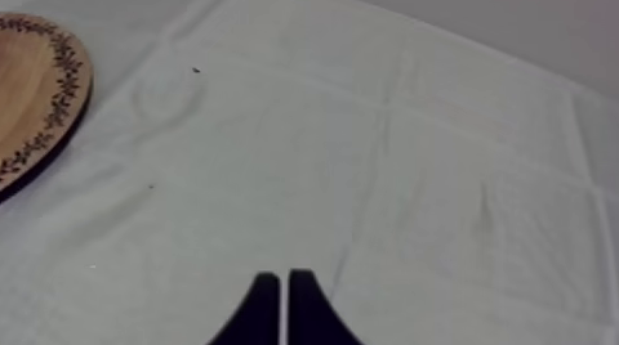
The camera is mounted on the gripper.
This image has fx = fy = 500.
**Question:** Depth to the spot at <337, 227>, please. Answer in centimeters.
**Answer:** 34.0 centimeters

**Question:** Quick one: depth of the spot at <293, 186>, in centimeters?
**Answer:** 35.7 centimeters

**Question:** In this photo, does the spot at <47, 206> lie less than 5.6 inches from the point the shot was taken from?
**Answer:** No

